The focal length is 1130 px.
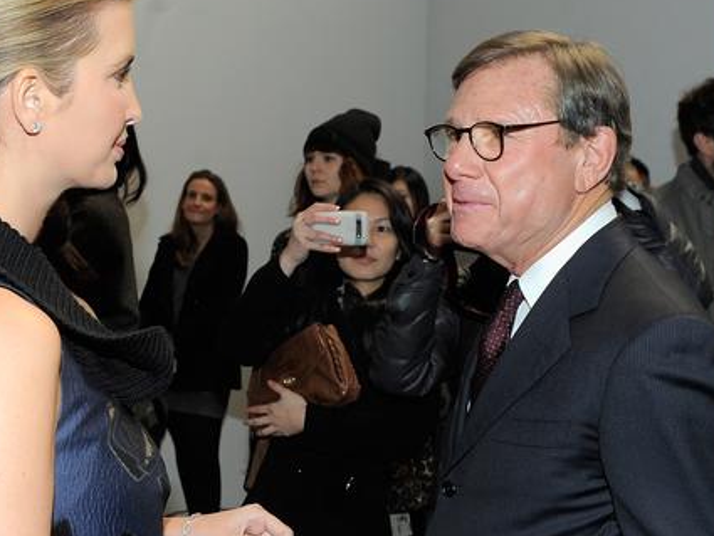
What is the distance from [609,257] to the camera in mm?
1709

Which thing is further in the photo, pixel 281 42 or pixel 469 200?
pixel 281 42

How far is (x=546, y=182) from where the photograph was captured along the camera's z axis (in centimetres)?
182

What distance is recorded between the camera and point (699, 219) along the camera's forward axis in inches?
184

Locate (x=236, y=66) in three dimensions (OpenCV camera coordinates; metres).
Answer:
(-0.64, -1.06, 5.92)

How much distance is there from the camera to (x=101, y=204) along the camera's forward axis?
286 cm

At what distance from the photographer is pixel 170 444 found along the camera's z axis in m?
5.68

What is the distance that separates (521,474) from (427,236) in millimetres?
1271

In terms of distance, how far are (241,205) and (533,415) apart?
450 centimetres

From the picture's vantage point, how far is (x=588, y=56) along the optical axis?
186cm

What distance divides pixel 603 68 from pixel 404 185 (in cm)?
230

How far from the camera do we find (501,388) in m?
1.69

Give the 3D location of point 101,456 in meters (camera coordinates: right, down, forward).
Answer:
(-0.28, 0.20, 1.21)

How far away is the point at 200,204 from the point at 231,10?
1.19m

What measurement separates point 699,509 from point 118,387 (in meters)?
0.74

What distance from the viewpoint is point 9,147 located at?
1.27 meters

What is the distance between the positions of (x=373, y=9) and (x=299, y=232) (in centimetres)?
374

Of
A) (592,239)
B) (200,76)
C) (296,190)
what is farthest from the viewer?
(200,76)

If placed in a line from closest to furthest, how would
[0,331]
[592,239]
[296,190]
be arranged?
[0,331]
[592,239]
[296,190]

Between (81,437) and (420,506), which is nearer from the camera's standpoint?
(81,437)

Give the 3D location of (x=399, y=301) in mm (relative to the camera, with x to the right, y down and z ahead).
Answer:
(104, 83, 2828)

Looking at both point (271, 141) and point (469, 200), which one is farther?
point (271, 141)

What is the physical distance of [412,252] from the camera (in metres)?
3.12
